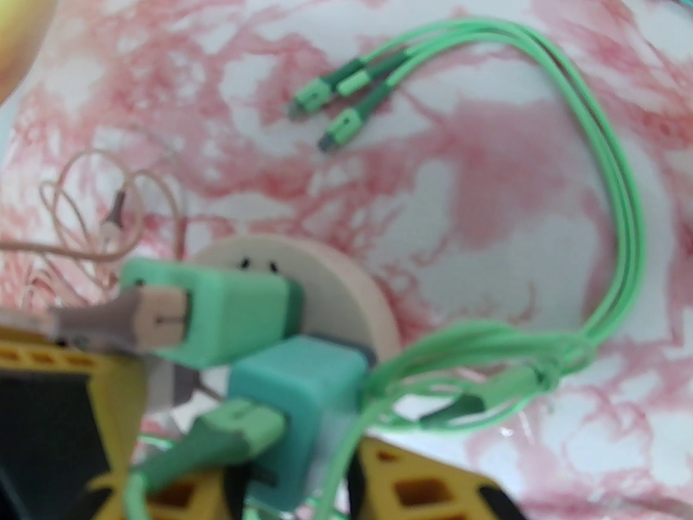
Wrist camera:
(1) A robot reported the teal plug @ (296, 401) as the less distant object compared with the round beige socket. Was that report accurate?
Solution: Yes.
(2) If the teal plug @ (296, 401) and the round beige socket swapped places, would the teal plug @ (296, 401) end up farther from the camera than it is now?
Solution: Yes.
(3) To reach the light green plug @ (223, 310) from the image centre, should the gripper move away from or towards the image's left edge?
Solution: Towards.
